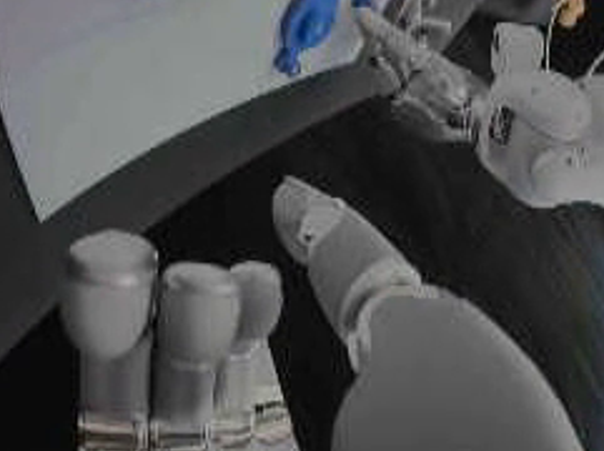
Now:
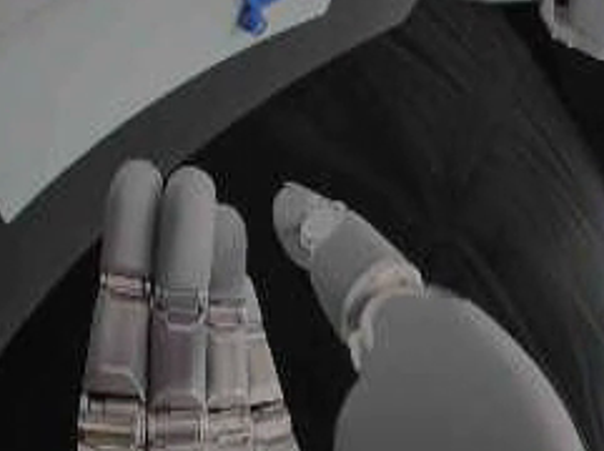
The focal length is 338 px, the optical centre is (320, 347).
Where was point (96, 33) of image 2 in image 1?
[150, 58]
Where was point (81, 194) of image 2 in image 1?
[115, 202]
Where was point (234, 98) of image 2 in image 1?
[263, 131]
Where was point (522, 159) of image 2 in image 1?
[532, 212]
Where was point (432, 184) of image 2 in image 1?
[443, 230]
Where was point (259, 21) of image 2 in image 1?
[294, 64]
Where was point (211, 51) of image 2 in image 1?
[249, 86]
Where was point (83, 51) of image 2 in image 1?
[137, 72]
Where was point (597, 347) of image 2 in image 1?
[595, 403]
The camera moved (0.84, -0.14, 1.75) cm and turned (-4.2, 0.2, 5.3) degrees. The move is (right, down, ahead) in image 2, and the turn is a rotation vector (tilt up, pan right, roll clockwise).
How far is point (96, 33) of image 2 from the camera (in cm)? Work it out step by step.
In image 1: (150, 58)
Lens distortion: too large to triangulate
Estimated depth ≈ 13.1 cm
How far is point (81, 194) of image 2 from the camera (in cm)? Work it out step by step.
In image 1: (115, 202)
Lens distortion: too large to triangulate
Estimated depth ≈ 22.1 cm
